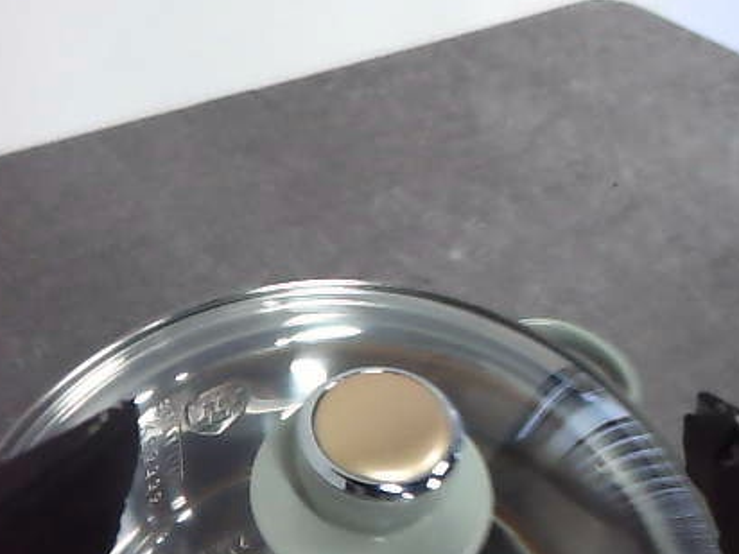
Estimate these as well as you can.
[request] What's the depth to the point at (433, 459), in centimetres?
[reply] It's about 23.0 cm away.
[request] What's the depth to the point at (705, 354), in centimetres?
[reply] It's about 54.6 cm away.
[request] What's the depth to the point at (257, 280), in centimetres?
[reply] It's about 55.9 cm away.
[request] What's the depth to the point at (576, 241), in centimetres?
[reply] It's about 62.8 cm away.
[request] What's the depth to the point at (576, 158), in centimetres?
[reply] It's about 72.2 cm away.
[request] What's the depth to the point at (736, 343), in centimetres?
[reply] It's about 55.6 cm away.
